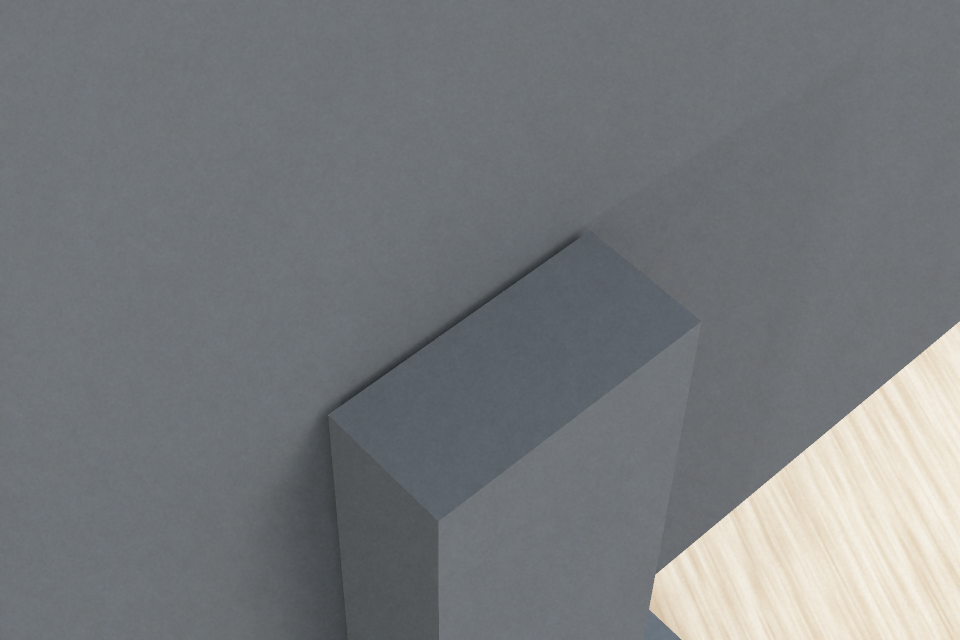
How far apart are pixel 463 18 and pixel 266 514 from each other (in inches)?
3.48

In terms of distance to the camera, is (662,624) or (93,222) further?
(662,624)

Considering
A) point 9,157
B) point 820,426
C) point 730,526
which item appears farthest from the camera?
point 730,526

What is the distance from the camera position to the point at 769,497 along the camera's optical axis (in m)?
0.60

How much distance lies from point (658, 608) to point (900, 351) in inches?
5.66

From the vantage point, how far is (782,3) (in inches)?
11.73

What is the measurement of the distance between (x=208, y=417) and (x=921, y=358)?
424 millimetres

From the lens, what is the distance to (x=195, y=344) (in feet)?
0.79

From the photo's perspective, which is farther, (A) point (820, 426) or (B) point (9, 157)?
(A) point (820, 426)

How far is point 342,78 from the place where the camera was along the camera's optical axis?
22.6cm

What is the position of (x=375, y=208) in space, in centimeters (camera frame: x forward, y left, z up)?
(25.0, 1.4, 1.5)

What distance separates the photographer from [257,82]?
215 millimetres

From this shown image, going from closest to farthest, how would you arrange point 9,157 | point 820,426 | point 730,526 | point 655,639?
1. point 9,157
2. point 820,426
3. point 655,639
4. point 730,526

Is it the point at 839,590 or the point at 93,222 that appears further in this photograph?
the point at 839,590

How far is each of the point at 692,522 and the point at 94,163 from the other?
0.836 ft

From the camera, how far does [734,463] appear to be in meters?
0.43

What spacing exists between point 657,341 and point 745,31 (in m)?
0.05

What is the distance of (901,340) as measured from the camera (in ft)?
1.51

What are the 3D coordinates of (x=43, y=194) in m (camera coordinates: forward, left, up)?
(0.201, 0.048, 0.014)

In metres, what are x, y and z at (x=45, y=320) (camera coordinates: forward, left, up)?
(0.215, 0.051, 0.000)

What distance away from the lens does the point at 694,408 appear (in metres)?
0.39

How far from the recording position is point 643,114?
0.29m

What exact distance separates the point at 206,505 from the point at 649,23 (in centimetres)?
9.7
